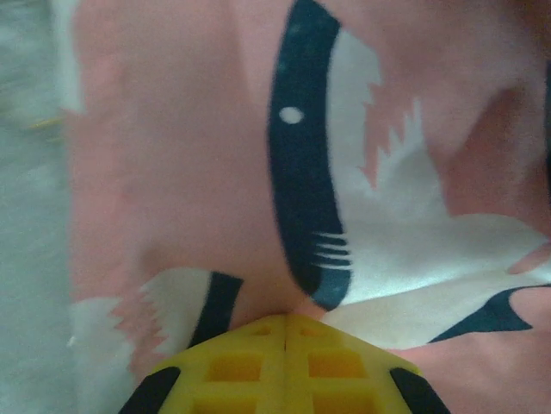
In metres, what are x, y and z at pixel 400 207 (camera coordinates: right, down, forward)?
(0.033, 0.000, 0.092)

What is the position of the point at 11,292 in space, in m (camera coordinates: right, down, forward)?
(-0.062, 0.020, 0.077)

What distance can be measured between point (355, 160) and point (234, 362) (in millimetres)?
56

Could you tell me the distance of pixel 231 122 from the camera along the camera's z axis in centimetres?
8.2

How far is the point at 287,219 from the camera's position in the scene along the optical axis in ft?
0.287

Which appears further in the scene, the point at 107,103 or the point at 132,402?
the point at 107,103

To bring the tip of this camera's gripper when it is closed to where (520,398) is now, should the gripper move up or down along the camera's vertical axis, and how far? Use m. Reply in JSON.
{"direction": "down", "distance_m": 0.028}

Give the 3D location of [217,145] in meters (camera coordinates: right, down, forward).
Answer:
(-0.015, -0.015, 0.082)

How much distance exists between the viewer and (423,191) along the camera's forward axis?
0.094 meters

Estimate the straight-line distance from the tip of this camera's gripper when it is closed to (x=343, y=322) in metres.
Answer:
0.017

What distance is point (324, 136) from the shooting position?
8.6 cm

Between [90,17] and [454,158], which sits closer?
[90,17]

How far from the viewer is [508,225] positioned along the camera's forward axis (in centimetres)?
10.1

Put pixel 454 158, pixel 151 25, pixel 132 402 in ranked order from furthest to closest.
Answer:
pixel 454 158
pixel 151 25
pixel 132 402

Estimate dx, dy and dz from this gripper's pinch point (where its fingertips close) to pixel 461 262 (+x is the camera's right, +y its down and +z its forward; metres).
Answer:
(0.052, -0.019, 0.007)

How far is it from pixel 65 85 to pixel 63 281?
44 millimetres

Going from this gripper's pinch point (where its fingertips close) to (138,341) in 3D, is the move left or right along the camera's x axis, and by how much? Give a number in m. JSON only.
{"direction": "left", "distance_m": 0.037}

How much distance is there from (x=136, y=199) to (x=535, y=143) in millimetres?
113

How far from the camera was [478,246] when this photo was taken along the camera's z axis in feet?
0.326

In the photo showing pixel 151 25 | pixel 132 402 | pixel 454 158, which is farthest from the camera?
pixel 454 158

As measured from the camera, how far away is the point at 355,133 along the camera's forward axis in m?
0.087

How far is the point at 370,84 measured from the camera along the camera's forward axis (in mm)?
87

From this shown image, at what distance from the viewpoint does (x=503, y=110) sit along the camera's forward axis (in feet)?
0.315

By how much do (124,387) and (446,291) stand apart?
9.4cm

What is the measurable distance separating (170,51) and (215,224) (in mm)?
41

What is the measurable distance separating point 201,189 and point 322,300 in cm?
4.4
